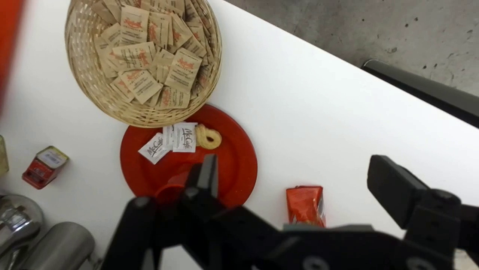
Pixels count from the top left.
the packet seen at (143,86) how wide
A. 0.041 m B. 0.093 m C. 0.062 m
A.
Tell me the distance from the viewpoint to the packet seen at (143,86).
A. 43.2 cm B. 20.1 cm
A.
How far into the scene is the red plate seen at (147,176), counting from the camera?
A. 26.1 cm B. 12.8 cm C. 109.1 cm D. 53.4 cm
D.
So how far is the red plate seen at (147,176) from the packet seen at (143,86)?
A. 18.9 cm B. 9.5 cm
A.
